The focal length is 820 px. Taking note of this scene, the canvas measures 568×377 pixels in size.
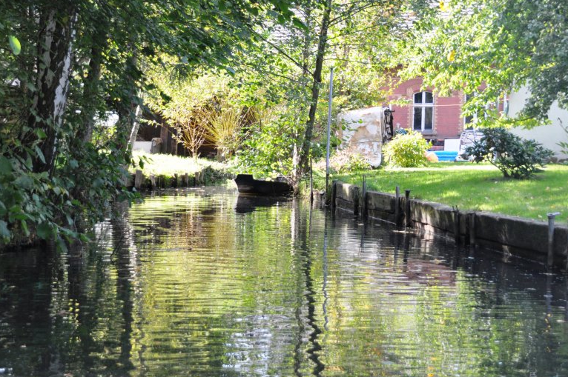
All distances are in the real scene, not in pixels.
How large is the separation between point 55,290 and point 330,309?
10.5 feet

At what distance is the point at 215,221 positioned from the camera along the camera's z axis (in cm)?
1864

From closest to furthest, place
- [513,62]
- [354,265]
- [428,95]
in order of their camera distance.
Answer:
[354,265]
[513,62]
[428,95]

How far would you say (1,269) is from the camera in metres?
10.6

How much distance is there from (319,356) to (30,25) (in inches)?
205

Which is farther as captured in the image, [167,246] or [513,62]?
[513,62]

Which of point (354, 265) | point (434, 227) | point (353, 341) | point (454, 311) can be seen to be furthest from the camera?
point (434, 227)

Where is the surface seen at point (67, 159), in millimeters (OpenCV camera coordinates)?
(-2840, -381, 10671)

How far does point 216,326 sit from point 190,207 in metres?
15.7

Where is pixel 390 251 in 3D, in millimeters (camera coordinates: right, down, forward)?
(1793, 1065, 13924)

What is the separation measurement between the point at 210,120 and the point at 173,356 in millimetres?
37196

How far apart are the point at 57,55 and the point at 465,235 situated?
8.01 metres

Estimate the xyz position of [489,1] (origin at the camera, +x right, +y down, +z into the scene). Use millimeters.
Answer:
(7291, -6654, 29579)

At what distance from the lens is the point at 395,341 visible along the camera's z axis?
7.06 m

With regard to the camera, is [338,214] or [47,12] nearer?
[47,12]

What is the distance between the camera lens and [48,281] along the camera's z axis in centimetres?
991

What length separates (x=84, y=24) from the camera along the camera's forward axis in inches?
357

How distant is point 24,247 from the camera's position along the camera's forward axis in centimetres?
1269

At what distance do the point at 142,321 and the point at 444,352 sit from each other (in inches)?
110

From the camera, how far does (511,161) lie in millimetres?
20221

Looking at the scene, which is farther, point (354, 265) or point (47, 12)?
point (354, 265)

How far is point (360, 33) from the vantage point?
2863 cm

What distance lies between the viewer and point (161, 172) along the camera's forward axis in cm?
3205
